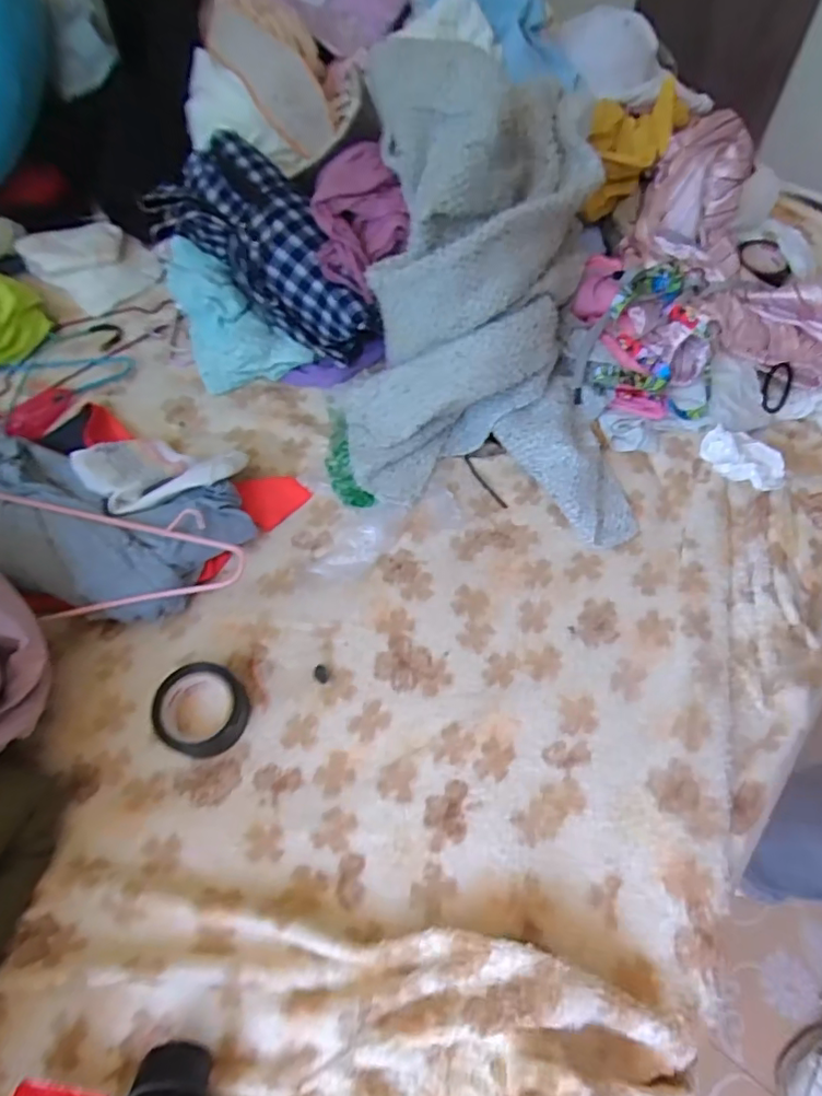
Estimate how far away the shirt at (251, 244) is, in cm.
64.9
